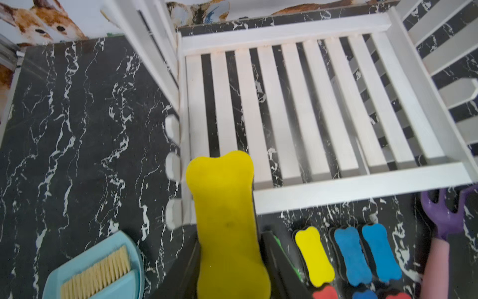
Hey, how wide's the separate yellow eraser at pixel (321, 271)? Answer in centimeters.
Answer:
3.3 centimetres
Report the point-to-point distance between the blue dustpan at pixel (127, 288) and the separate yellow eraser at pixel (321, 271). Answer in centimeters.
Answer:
28.8 centimetres
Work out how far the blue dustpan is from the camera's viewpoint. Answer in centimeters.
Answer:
24.7 centimetres
